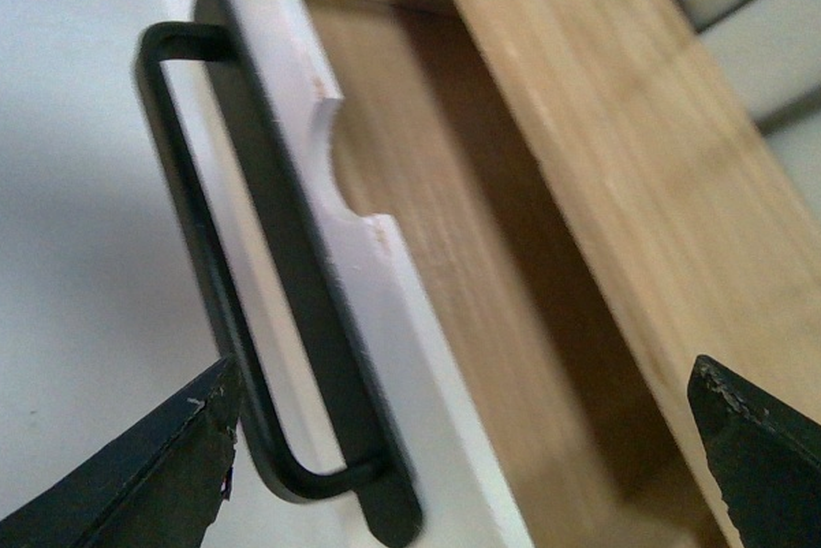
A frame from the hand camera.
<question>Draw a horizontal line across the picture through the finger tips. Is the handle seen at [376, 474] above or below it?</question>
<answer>below</answer>
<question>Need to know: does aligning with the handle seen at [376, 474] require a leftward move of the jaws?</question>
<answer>yes</answer>
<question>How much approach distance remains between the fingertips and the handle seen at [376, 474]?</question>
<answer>2.4 cm</answer>
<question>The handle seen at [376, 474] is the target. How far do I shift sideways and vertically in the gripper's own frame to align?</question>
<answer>left by 1.8 cm, down by 6.1 cm</answer>
